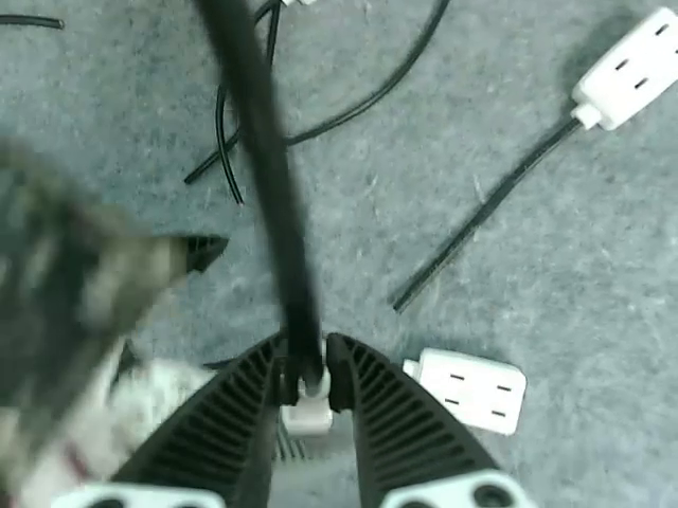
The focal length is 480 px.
Judge whether the spot at pixel <458, 429> lies more than 20 centimetres away from the camera. Write 1 for yes and 0 for no. Answer: 0
Depth reading at the white socket block seen at <471, 391>, in centimeters? Reply in plain English. Answer: Estimated at 21.8 centimetres.
Which one is closer to the lens, the thin black lead seen at <487, 212> or the white plug seen at <308, 416>, in this image? Reply in plain English. Answer: It's the white plug.
Looking at this photo, what's the depth of the spot at pixel <558, 18>, in centimeters? Reply in plain English. Answer: Looks like 23.7 centimetres.
Report the depth value at the spot at pixel <451, 16>. In centimeters, please. Reply in plain English. Answer: Maybe 24.5 centimetres.
Checking: how far is the spot at pixel <646, 72> from my camera right now, in centimeters? Reply in plain English. Answer: I'd say 21.1 centimetres.
Guess how far the spot at pixel <421, 241> is from the lens. In centimeters, please. Reply in plain English. Answer: Depth: 24.3 centimetres.
